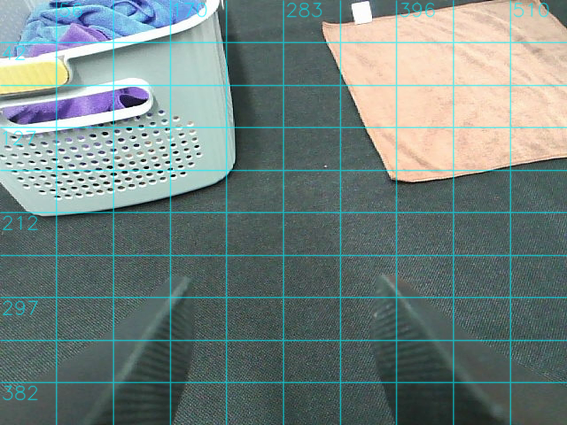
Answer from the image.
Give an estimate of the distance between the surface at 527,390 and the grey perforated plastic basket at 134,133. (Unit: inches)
about 14.5 inches
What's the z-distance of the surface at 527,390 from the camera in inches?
about 2.7 inches
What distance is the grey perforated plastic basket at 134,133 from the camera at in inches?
about 15.2 inches
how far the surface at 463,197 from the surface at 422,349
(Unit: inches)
about 15.6 inches
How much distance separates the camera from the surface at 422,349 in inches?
about 3.4 inches
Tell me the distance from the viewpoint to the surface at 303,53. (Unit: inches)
about 25.0 inches
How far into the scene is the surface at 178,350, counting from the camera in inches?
about 4.2 inches
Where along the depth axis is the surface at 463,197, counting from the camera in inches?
about 17.7 inches
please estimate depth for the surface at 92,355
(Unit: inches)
about 3.1 inches
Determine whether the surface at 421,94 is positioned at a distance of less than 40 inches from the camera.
yes
